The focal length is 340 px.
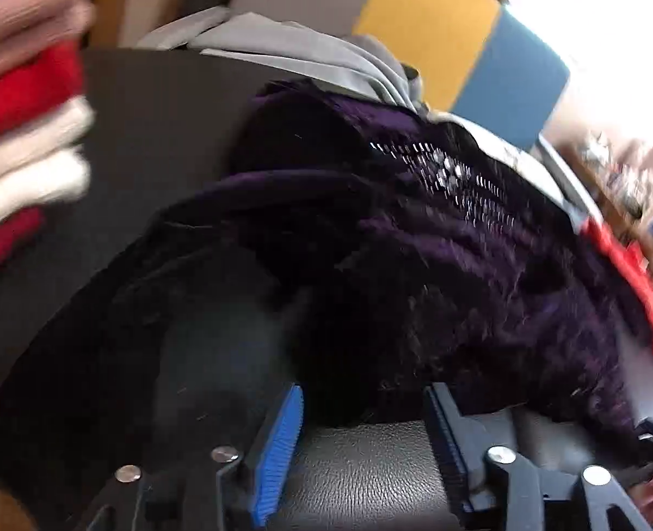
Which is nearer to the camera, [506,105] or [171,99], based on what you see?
[171,99]

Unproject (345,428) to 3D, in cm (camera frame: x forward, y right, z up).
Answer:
(17.1, 0.9, -9.0)

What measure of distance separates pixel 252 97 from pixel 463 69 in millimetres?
831

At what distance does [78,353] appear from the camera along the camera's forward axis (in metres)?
0.146

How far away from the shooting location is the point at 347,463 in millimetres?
159

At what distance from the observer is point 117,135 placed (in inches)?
10.45

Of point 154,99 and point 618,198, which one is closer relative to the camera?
point 154,99

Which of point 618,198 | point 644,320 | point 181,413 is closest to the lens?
point 181,413

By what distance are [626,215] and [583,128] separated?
501 mm

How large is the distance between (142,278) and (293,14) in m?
0.945

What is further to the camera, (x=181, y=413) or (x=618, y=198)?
(x=618, y=198)

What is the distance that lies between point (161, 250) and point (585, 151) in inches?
67.60

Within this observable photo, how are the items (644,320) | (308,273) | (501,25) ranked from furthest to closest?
(501,25)
(644,320)
(308,273)

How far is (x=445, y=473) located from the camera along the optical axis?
0.238ft

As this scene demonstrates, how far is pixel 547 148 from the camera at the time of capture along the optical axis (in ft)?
3.303

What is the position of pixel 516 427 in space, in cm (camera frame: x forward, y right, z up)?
(20.2, 14.1, -12.0)

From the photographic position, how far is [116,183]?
0.751 ft

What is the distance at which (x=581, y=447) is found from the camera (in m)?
0.205

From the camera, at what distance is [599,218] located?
770 mm

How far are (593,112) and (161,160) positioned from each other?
5.779 feet

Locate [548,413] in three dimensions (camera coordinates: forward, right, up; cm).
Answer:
(21.7, 18.5, -12.1)

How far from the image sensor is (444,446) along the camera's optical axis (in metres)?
0.078

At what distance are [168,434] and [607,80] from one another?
188.8 centimetres
